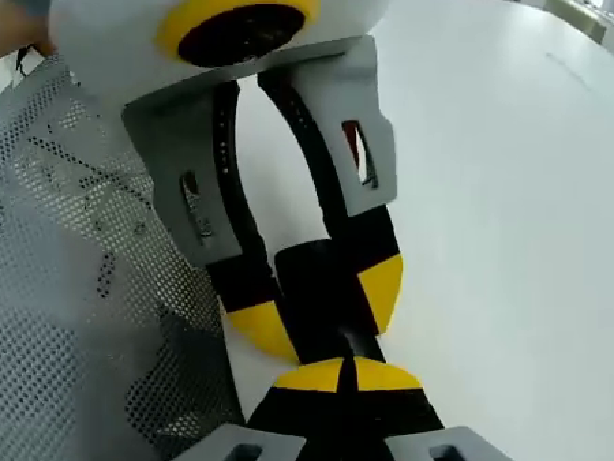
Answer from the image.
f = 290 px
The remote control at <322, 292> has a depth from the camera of 5 in.
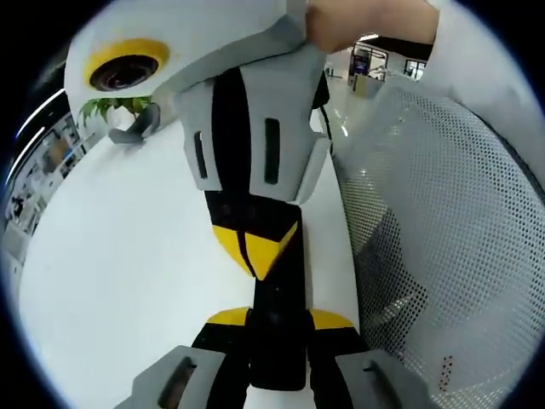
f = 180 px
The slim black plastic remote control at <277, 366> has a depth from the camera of 3 in.
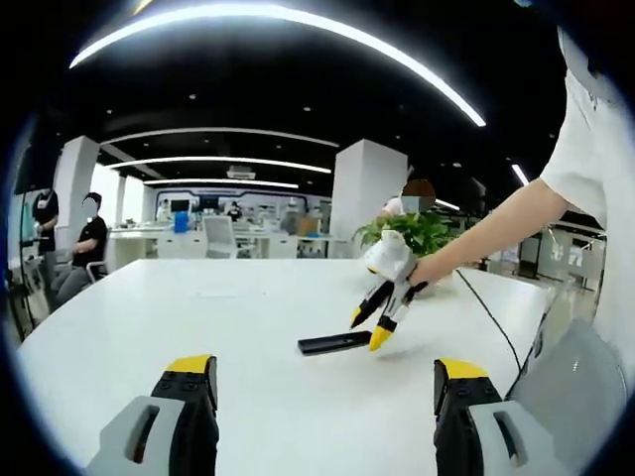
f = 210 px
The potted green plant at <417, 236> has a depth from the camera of 26 in.
